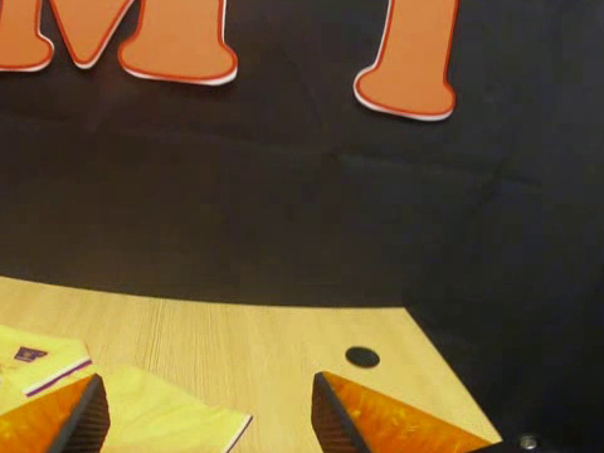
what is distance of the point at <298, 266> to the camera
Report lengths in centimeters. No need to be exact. 63cm
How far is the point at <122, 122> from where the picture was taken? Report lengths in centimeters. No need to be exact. 46cm
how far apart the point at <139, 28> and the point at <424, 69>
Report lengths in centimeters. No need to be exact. 37cm
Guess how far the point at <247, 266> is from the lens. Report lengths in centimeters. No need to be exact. 61cm
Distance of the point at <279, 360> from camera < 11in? no
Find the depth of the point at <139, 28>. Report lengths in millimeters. 399mm
